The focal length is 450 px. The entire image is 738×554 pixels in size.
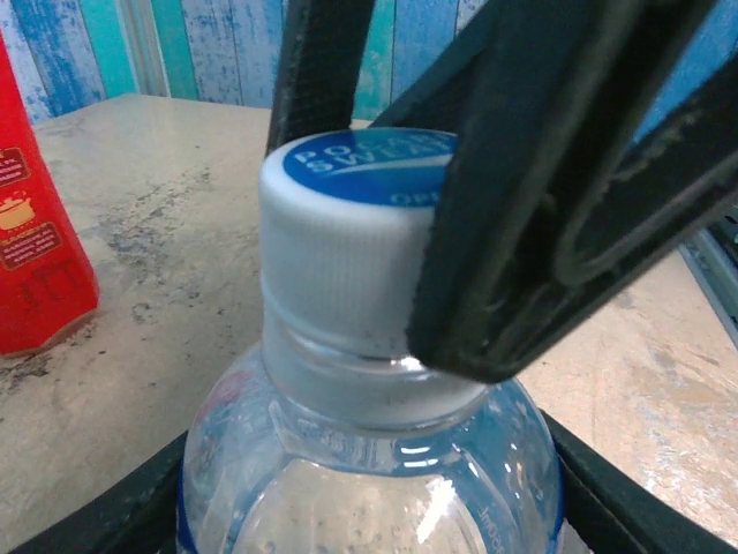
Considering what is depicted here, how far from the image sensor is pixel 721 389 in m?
0.24

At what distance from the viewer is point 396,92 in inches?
25.41

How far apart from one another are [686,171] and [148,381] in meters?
0.24

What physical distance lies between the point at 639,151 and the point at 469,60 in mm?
36

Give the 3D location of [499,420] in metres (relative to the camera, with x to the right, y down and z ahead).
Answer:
(0.020, 0.022, 0.070)

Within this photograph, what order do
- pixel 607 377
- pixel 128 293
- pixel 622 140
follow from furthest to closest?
pixel 128 293 → pixel 607 377 → pixel 622 140

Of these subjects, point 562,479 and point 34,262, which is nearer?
point 562,479

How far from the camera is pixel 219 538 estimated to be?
0.188 ft

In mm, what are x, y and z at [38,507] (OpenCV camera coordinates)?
(-131, 90, 175)

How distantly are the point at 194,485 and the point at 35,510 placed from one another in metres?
0.17

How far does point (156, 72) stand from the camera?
708 millimetres

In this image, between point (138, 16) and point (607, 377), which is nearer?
point (607, 377)

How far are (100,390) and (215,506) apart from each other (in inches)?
7.86

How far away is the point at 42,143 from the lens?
49.7 centimetres

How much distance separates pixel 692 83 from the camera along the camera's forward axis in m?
0.55

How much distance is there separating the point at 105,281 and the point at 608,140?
1.073 feet

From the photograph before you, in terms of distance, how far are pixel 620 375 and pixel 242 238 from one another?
272 mm

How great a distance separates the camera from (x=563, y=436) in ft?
0.24

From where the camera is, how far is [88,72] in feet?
2.05

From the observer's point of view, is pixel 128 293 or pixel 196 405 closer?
pixel 196 405

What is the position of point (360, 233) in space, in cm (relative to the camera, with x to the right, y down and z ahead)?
(-0.1, -0.4, 4.0)

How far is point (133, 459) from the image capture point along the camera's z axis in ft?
0.63

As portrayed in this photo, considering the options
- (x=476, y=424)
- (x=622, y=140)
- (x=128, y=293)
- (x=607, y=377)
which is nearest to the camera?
(x=622, y=140)
